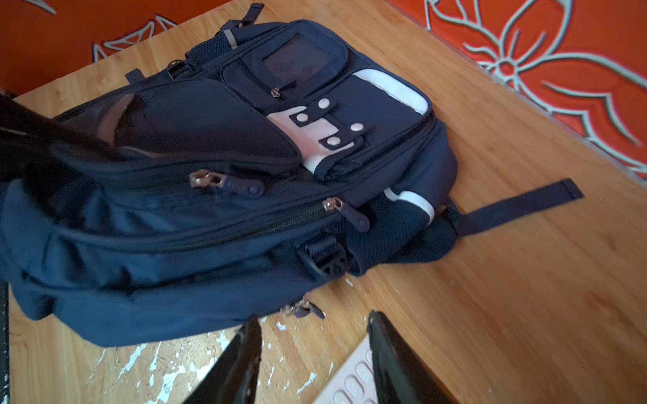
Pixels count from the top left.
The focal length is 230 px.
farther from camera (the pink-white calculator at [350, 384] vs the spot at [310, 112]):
the spot at [310, 112]
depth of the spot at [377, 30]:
0.423 metres
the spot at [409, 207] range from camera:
0.215 metres
